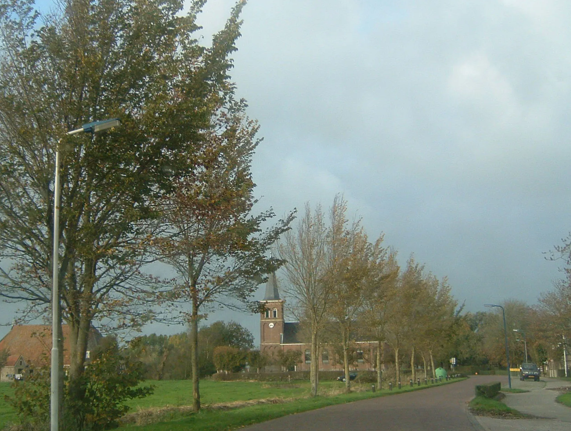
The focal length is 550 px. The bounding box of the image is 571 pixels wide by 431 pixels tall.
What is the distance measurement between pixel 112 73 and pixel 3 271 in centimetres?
524

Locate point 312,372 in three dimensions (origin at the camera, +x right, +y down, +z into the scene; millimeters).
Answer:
(1493, 8716, 30672)

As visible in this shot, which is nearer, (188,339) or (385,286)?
(385,286)

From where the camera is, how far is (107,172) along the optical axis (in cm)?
1232

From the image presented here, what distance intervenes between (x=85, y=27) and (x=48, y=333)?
7507 millimetres

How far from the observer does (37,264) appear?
13.1 metres

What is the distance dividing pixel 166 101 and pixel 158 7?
274 centimetres

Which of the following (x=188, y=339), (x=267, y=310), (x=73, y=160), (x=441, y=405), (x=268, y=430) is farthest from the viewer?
(x=188, y=339)

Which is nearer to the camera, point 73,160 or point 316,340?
point 73,160

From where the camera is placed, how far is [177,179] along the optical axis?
43.4ft

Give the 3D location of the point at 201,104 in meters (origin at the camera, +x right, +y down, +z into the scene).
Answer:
(-1.91, -2.53, 12.62)

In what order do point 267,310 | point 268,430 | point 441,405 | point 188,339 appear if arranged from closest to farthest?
point 268,430 → point 267,310 → point 441,405 → point 188,339

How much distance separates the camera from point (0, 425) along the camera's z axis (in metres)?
18.8

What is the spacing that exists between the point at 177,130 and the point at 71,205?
3136mm

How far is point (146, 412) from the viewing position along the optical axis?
19516 millimetres

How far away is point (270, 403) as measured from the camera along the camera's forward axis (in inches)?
1081

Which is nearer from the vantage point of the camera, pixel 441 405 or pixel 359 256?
pixel 441 405

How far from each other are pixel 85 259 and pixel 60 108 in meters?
3.51

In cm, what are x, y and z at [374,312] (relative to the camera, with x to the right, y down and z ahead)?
(624, 679, 3894)

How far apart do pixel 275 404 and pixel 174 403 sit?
4900 millimetres

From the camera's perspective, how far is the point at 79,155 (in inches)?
487

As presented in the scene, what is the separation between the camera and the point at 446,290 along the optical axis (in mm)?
60187

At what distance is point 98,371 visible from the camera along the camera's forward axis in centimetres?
1408
